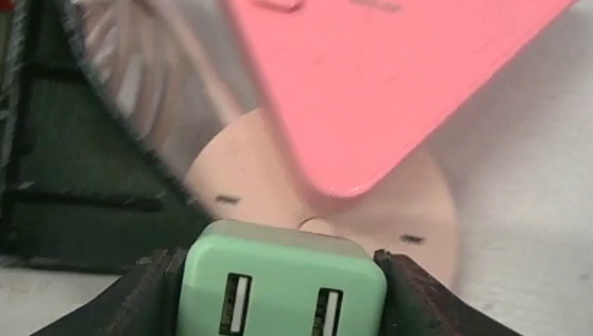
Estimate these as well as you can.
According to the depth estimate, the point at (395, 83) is 20.1 cm from the camera.
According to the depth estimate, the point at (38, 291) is 29.2 cm from the camera.
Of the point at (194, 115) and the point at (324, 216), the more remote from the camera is the point at (194, 115).
